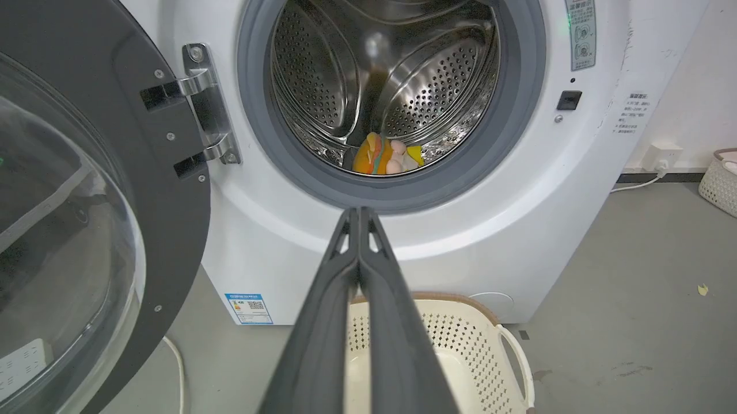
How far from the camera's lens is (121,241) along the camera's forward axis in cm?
23.4

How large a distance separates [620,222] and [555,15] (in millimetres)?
856

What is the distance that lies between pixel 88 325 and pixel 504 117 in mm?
493

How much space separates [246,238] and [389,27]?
0.532 meters

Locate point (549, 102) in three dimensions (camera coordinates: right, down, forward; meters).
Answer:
(0.215, -0.113, 0.319)

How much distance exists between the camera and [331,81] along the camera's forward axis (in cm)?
68.7

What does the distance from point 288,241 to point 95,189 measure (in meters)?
0.238

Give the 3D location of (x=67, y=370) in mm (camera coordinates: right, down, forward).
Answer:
(-266, 153, 237)

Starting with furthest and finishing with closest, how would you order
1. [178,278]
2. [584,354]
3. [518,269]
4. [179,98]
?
[584,354] > [518,269] > [178,278] > [179,98]

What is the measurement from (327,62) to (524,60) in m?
0.485

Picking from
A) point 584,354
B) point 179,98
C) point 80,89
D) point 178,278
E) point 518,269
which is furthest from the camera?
point 584,354

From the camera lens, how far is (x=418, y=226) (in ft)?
1.423

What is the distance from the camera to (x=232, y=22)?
0.277 metres

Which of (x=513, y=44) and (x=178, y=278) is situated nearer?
(x=513, y=44)

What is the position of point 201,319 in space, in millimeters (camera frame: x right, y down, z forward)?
(-362, 268, 622)

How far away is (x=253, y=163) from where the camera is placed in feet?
1.228

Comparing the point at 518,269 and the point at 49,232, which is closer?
the point at 49,232

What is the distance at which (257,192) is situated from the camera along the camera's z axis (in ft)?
1.311

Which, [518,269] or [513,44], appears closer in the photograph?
[513,44]

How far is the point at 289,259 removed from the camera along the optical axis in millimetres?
455

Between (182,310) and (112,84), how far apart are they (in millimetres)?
585

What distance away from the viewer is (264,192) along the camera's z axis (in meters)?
0.401

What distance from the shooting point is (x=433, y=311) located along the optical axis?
50.5cm
